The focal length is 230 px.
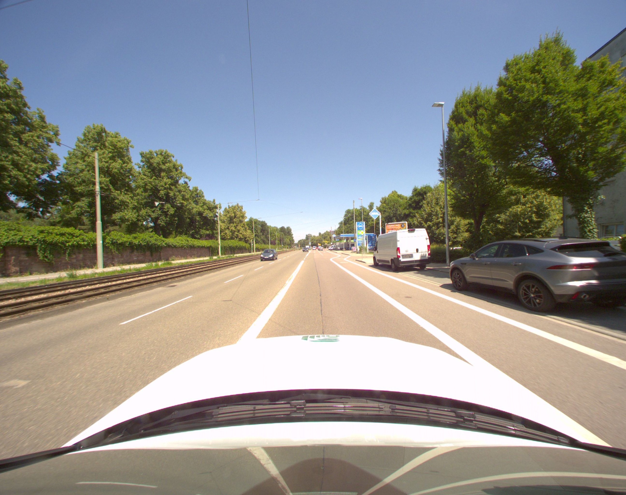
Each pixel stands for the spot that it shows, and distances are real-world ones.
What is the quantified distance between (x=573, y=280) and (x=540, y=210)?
26.5m

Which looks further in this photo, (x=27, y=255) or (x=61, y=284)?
(x=27, y=255)

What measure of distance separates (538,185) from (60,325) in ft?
52.0

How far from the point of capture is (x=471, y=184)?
12845mm

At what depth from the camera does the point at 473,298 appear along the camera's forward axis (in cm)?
661

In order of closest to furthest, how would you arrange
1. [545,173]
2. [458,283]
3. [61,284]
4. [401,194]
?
[458,283]
[545,173]
[61,284]
[401,194]

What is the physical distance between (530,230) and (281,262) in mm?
25952

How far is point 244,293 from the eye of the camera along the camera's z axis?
8.05m

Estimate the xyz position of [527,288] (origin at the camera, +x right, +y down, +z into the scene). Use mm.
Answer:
(4916, 987, 5482)

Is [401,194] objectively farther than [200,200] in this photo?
Yes

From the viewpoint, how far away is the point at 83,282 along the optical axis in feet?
43.0

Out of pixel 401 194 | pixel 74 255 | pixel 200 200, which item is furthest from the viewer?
pixel 401 194

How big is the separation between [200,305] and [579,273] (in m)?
8.81

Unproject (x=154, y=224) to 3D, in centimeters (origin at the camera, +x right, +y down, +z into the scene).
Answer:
(-2951, -389, 4244)

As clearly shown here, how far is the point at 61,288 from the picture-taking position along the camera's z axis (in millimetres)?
11757

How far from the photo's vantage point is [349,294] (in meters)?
7.41

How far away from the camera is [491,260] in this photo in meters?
6.44

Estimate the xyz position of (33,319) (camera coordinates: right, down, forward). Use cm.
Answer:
(-729, 185, 601)

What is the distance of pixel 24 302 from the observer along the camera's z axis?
7869mm

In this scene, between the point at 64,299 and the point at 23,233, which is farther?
the point at 23,233

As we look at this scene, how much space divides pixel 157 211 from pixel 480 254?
4047cm

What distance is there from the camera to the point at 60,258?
17.7 meters

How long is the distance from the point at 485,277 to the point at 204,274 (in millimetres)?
15206
